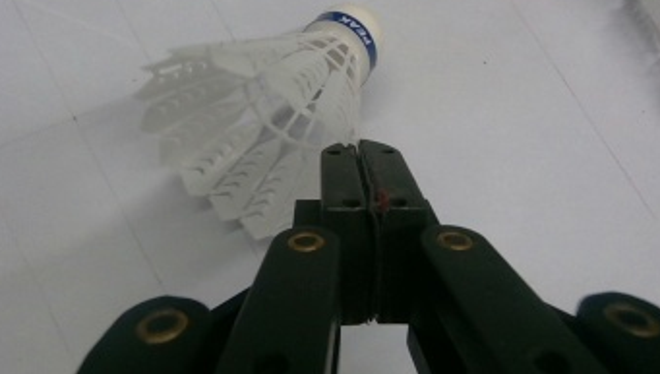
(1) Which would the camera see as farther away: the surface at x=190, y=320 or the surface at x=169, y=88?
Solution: the surface at x=169, y=88
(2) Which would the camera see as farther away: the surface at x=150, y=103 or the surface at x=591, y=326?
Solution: the surface at x=150, y=103
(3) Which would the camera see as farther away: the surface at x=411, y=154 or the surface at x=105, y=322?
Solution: the surface at x=411, y=154
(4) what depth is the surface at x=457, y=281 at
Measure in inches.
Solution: around 2.6 inches
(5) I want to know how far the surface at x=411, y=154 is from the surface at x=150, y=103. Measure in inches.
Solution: around 3.7 inches
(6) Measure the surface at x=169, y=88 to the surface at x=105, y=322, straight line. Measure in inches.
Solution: around 3.1 inches
